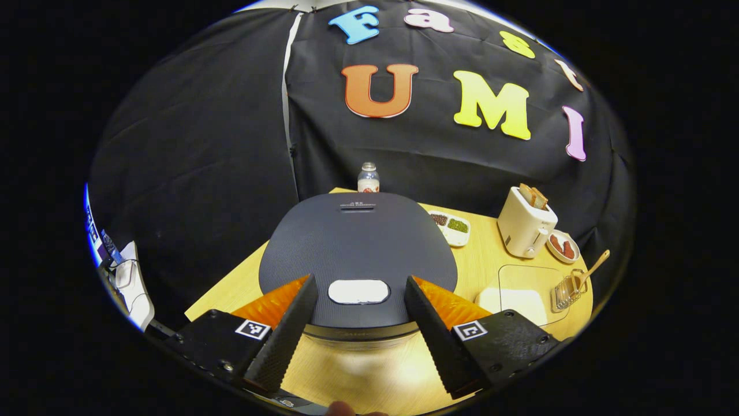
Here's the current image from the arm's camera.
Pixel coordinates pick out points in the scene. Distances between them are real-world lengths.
Q1. What distance is there between the spot at (x=493, y=109) and the spot at (x=415, y=100)? Use a full sentence.
A1. The 3D distance between the spot at (x=493, y=109) and the spot at (x=415, y=100) comes to 32.4 cm.

Q2. Checking: how far is the spot at (x=403, y=134) from my camera right now? Use a full sentence.
A2. Measured from the camera, the spot at (x=403, y=134) is 67.0 cm away.

Q3. Of the two, the spot at (x=483, y=181) and the spot at (x=337, y=139), which is closest to the camera? Use a full sentence.
A3. Measured from the camera, the closer of the spot at (x=483, y=181) and the spot at (x=337, y=139) is the spot at (x=483, y=181).

Q4. I want to know how far the spot at (x=493, y=109) is from the camera. Use a full sentence.
A4. The spot at (x=493, y=109) sits 49.6 cm from the camera.

Q5. At what distance from the camera does the spot at (x=415, y=100) appear? Use a full sentence.
A5. As far as I can tell, the spot at (x=415, y=100) is 59.2 cm from the camera.

Q6. What depth would a depth sensor at the camera report for the spot at (x=281, y=148)? Use a full sentence.
A6. Along the camera's viewing axis, the spot at (x=281, y=148) is 77.0 cm out.

Q7. Say whether the spot at (x=499, y=170) is located less than 40 cm from the camera that shot this.
A7. no

